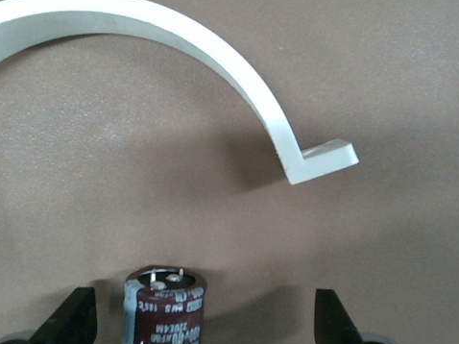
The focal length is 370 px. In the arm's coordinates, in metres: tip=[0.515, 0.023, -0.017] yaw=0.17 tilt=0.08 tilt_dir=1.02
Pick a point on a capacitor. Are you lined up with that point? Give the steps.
Capacitor: pixel (165, 332)
Spot straight below the gripper: (205, 309)
Error right in the picture ≈ -0.013 m
Error up in the picture ≈ 0.007 m (measured in the arm's xy plane; from this camera angle, the point appears below the landing spot)
Picture right, in the arm's axes = (cos(yaw), sin(yaw)) = (cos(0.17), sin(0.17)) = (0.986, 0.169)
Picture up, in the arm's axes = (-sin(yaw), cos(yaw)) = (-0.169, 0.986)
Move = error right × picture right + error up × picture up = -0.013 × (0.986, 0.169) + 0.007 × (-0.169, 0.986) = (-0.014, 0.005) m
Goal = tip + move = (0.515, 0.023) + (-0.014, 0.005) = (0.501, 0.028) m
Length of the move = √((-0.014)² + 0.005²) = 0.015 m
Lined up (within 0.02 m)? 0.015 < 0.02, so yes
